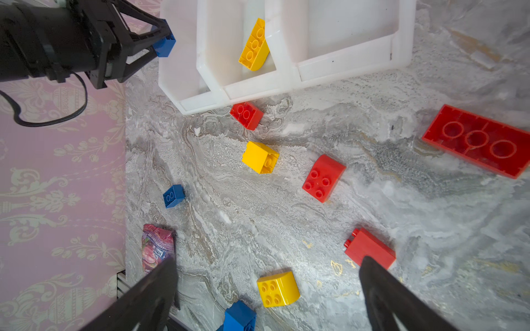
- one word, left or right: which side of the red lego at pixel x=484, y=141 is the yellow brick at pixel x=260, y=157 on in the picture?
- Left
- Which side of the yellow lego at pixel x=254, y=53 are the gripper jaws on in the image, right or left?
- Right
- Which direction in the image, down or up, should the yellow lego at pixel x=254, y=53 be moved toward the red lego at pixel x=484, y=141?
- Down
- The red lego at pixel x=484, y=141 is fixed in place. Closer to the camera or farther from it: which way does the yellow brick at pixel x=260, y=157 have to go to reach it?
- Closer
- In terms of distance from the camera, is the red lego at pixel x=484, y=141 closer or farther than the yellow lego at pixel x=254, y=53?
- Closer
